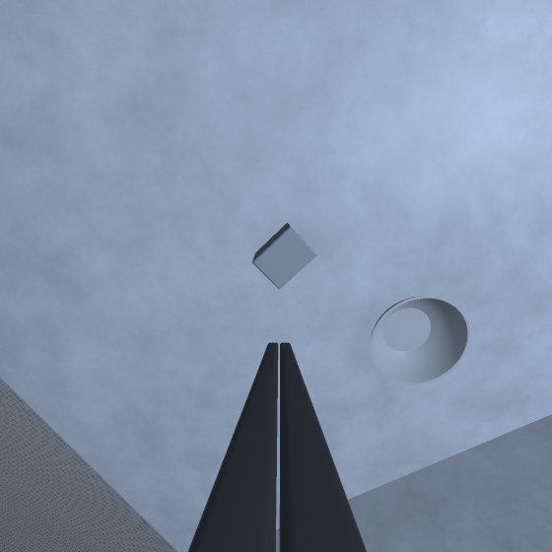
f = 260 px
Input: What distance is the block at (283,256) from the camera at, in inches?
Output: 9.0
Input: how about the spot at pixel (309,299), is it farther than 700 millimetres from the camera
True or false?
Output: false
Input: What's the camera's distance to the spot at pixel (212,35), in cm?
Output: 22.6
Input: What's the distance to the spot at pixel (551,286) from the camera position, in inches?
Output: 11.6
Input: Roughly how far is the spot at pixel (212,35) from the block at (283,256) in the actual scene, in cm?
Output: 20.4
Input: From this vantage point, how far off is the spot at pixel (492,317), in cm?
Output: 30.3
